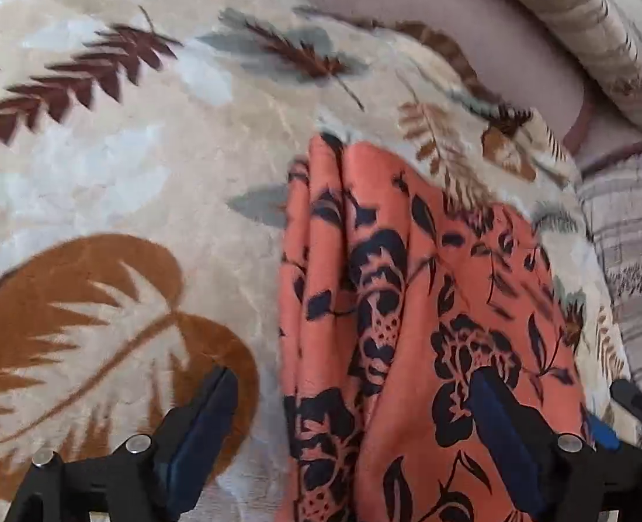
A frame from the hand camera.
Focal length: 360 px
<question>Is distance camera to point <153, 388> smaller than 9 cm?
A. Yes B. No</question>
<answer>B</answer>
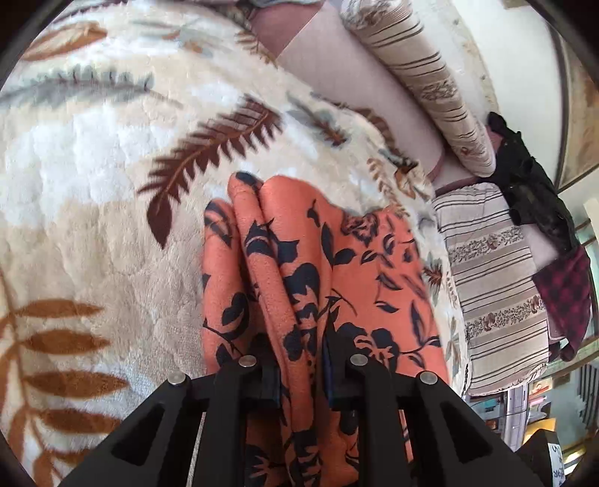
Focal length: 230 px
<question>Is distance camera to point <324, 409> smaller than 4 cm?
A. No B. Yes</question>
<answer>A</answer>
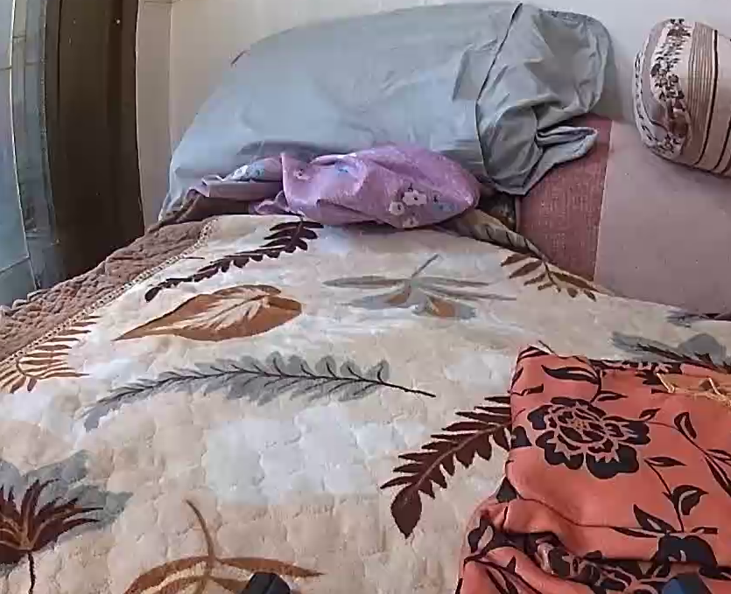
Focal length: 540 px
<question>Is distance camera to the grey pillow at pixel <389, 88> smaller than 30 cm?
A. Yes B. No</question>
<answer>B</answer>
